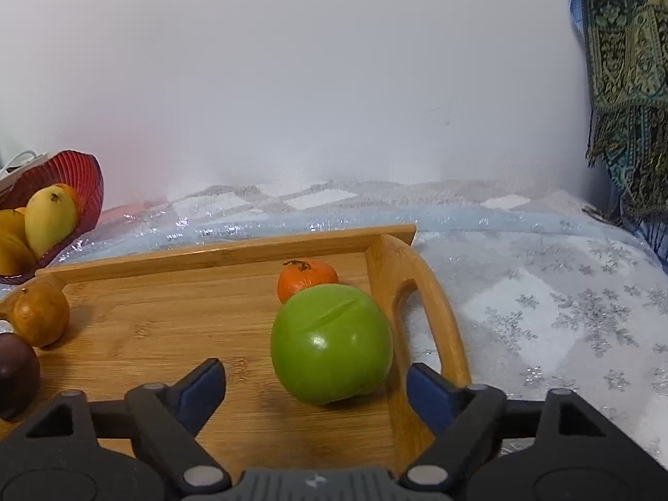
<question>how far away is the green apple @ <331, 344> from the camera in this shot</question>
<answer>That's 15.4 cm.</answer>
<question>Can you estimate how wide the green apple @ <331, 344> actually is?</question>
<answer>Somewhere near 5.4 cm.</answer>
